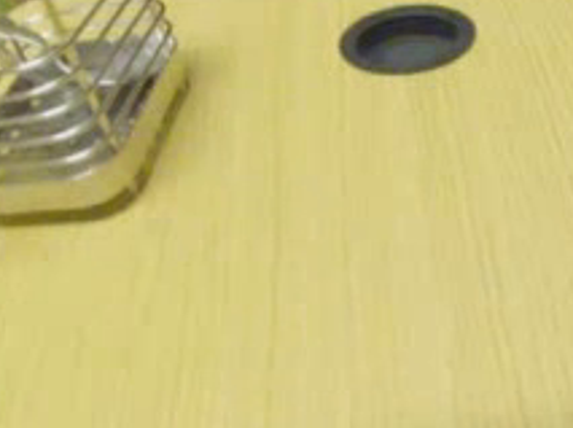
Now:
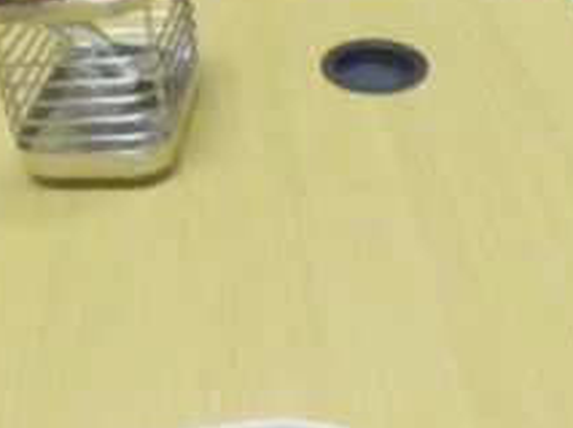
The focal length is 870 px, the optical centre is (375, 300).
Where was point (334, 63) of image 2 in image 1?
[358, 40]
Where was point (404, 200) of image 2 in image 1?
[420, 214]
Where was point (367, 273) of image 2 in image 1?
[349, 323]
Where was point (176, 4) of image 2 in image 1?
out of view
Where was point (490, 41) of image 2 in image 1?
out of view
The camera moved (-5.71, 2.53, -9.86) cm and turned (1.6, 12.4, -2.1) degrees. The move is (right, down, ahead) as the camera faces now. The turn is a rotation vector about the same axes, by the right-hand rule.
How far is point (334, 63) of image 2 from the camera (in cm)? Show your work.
In image 1: (358, 40)
Lens distortion: too large to triangulate
Estimated depth: about 45.4 cm
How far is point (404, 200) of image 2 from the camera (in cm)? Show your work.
In image 1: (420, 214)
Lens distortion: too large to triangulate
Estimated depth: about 37.3 cm
